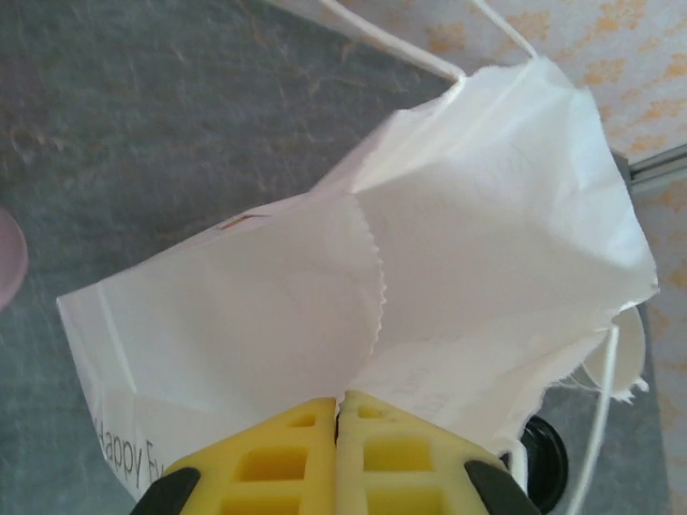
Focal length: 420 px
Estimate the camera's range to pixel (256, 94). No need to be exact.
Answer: ~17 inches
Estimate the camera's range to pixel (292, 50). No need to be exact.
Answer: ~18 inches
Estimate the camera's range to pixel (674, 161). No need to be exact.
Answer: ~28 inches
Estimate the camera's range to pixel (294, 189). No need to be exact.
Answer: ~17 inches
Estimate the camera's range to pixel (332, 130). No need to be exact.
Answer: ~18 inches
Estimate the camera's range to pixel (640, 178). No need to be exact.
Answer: ~30 inches
